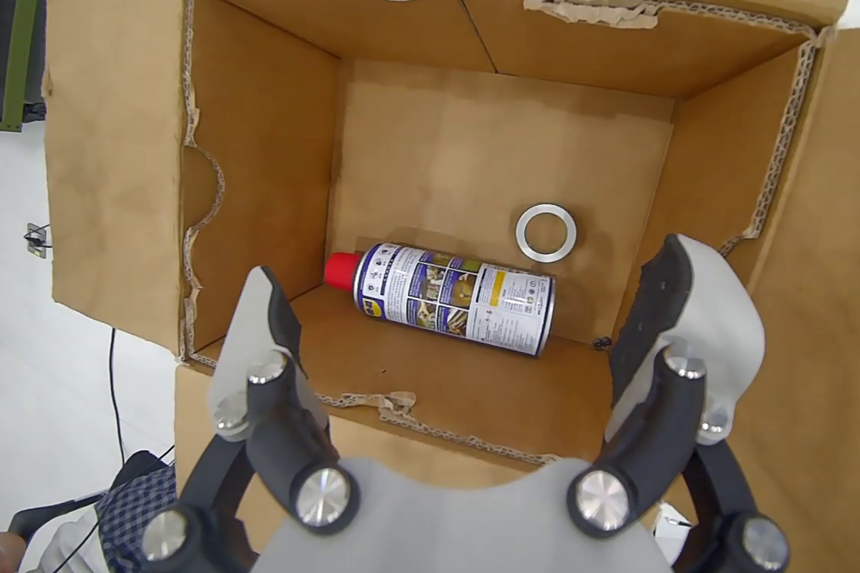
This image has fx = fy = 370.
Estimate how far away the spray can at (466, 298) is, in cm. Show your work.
Physical size ≈ 18.9 cm
Opposite edges: (326, 265), (551, 318)
Size in the image = √((551 - 326)² + (318 - 265)²) = 231 px
Depth = focal length × physical size / size in the image = 370 × 18.9 / 231 = 30.3 cm
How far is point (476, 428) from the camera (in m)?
0.210
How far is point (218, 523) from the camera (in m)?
0.065
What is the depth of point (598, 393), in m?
0.262
